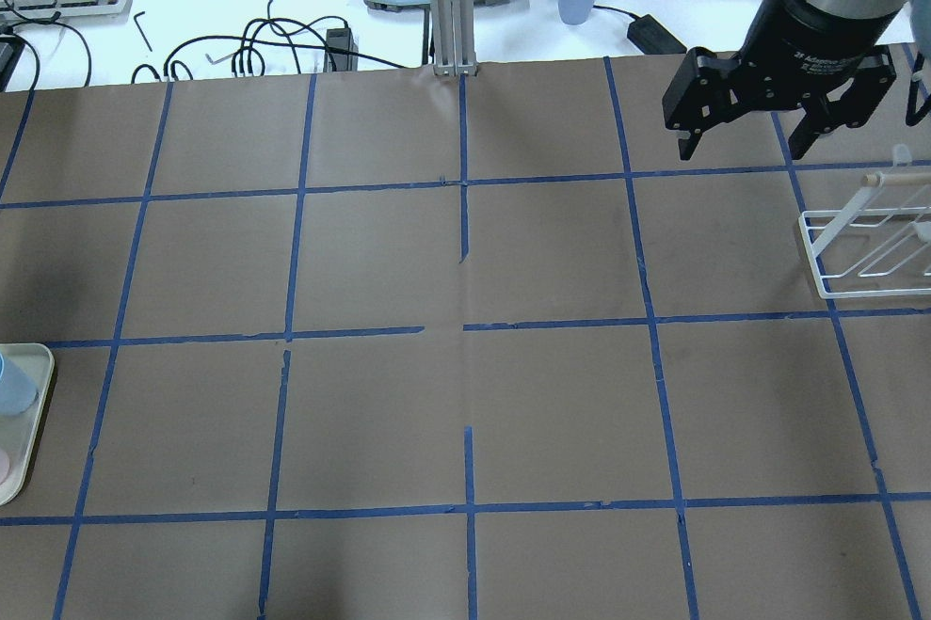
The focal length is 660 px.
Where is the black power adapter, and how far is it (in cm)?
(646, 33), 116.4 cm
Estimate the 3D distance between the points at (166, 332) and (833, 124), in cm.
81.0
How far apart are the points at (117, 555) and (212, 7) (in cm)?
104.4
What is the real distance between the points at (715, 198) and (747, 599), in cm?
53.8
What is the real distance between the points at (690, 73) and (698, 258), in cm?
47.5
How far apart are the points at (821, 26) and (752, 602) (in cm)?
59.3
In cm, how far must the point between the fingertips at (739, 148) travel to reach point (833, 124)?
7.1
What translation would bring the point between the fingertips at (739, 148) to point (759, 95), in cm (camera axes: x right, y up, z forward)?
-2.4, 1.2, -8.7
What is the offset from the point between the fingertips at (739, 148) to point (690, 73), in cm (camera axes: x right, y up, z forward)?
-7.2, 2.8, -8.5
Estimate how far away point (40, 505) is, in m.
0.813
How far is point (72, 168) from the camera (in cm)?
103.8
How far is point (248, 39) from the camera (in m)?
1.203
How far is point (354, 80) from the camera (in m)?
1.088
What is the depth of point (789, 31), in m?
0.404
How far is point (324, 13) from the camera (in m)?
1.260
